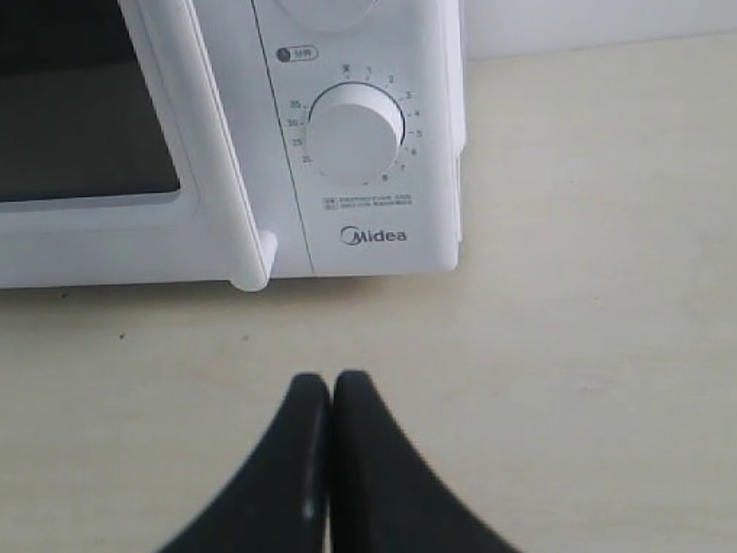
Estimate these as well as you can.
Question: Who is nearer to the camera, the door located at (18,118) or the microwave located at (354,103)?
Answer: The microwave

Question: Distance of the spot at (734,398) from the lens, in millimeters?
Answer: 316 mm

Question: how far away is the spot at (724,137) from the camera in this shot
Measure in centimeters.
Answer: 47.5 cm

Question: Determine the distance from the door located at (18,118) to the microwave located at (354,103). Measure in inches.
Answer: 7.1 in

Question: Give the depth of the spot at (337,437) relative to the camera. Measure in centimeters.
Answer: 9.6 cm

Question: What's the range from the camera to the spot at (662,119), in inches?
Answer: 19.9 in

